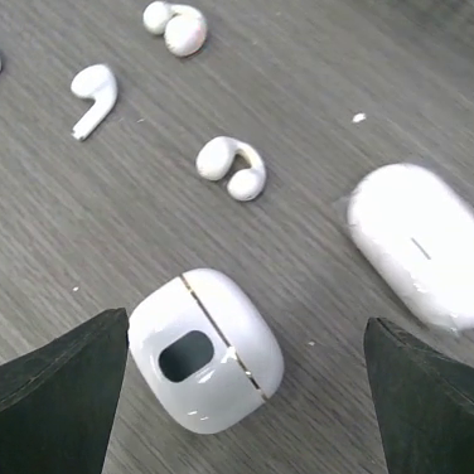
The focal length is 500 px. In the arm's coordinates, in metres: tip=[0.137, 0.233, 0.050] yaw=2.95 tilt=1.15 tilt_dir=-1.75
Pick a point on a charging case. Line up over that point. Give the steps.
Charging case: pixel (204, 348)
Going straight down, the gripper lands at: (245, 338)
Error right in the picture ≈ -0.013 m
Error up in the picture ≈ -0.003 m
Picture right, in the arm's axes = (cos(yaw), sin(yaw)) = (cos(2.95), sin(2.95)) = (-0.982, 0.190)
Picture up, in the arm's axes = (-sin(yaw), cos(yaw)) = (-0.190, -0.982)
Move = error right × picture right + error up × picture up = -0.013 × (-0.982, 0.190) + (-0.003) × (-0.190, -0.982) = (0.013, 0.000) m
Goal = tip + move = (0.137, 0.233) + (0.013, 0.000) = (0.150, 0.233) m
Length of the move = √(0.013² + 0.000²) = 0.013 m
Lined up before moving (within 0.02 m)? 0.013 < 0.02, so yes
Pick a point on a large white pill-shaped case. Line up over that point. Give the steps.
Large white pill-shaped case: pixel (425, 241)
Going straight down, the gripper lands at: (245, 338)
Error right in the picture ≈ 0.062 m
Error up in the picture ≈ 0.033 m
Picture right, in the arm's axes = (cos(yaw), sin(yaw)) = (cos(2.95), sin(2.95)) = (-0.982, 0.190)
Picture up, in the arm's axes = (-sin(yaw), cos(yaw)) = (-0.190, -0.982)
Move = error right × picture right + error up × picture up = 0.062 × (-0.982, 0.190) + 0.033 × (-0.190, -0.982) = (-0.067, -0.021) m
Goal = tip + move = (0.137, 0.233) + (-0.067, -0.021) = (0.070, 0.212) m
Length of the move = √((-0.067)² + (-0.021)²) = 0.070 m
Lined up before moving (within 0.02 m)? 0.070 ≥ 0.02, so no
